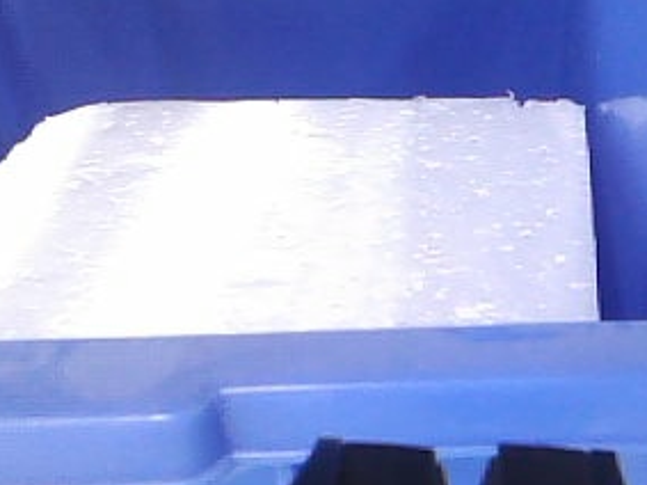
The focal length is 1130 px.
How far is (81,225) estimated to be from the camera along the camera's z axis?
1.378 feet

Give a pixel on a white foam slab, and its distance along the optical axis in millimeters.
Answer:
(252, 213), 421 millimeters

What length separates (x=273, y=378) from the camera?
0.524ft

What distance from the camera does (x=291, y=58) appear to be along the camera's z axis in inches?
24.33

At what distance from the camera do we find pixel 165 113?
0.513m

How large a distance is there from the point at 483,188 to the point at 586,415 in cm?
27.0

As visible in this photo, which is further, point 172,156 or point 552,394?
point 172,156

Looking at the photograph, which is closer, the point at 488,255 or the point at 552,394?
the point at 552,394

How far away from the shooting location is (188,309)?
36.3 centimetres

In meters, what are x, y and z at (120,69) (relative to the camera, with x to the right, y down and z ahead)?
(-0.110, -0.094, 0.635)

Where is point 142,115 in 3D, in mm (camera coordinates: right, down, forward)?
(-79, -56, 513)

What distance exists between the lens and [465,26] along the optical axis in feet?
1.956

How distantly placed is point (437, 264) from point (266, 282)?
0.057 m

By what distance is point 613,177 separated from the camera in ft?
1.368

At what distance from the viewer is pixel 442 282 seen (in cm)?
36.3

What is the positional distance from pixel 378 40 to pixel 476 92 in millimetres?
60

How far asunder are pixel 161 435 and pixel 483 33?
0.473m

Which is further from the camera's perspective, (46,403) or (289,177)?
(289,177)
